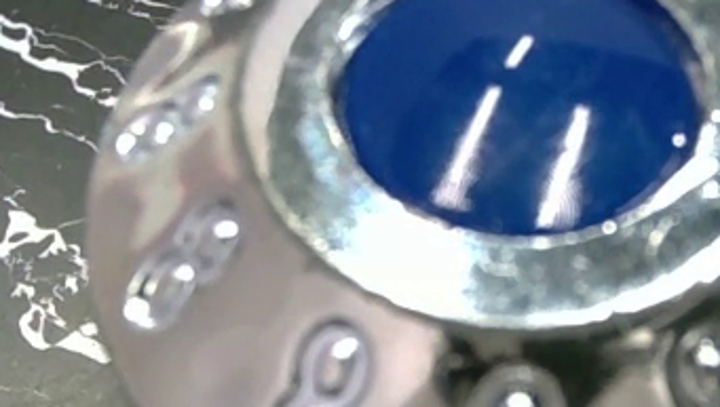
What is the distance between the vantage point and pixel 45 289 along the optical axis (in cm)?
47.5

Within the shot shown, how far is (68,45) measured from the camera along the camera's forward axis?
54.0 cm

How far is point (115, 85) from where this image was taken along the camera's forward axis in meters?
0.537

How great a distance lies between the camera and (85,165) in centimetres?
51.1

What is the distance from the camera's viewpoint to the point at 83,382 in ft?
1.507

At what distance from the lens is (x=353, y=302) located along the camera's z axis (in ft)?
0.185

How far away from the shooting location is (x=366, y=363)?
55mm

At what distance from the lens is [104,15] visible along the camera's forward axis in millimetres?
555
